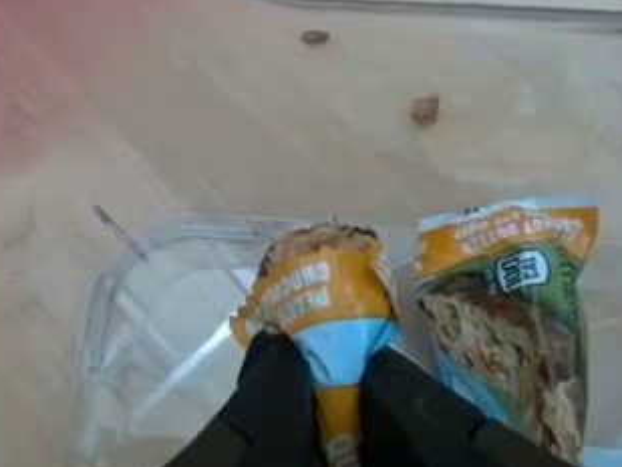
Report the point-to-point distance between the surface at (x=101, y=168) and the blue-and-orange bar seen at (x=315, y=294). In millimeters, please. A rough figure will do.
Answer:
About 92 mm apart.
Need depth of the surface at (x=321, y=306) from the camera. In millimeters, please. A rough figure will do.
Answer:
Looks like 91 mm.
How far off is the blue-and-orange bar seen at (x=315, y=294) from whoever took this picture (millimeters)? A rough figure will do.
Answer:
About 92 mm.
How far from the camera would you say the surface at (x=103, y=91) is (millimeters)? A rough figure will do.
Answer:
168 mm or so.
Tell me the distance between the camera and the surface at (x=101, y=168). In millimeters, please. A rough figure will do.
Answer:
Somewhere near 163 mm.
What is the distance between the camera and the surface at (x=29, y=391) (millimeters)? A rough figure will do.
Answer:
Looks like 148 mm.
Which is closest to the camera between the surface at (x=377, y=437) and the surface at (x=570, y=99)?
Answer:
The surface at (x=377, y=437) sits closer.
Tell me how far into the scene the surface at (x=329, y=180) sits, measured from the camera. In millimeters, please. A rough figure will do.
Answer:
Depth: 166 mm.
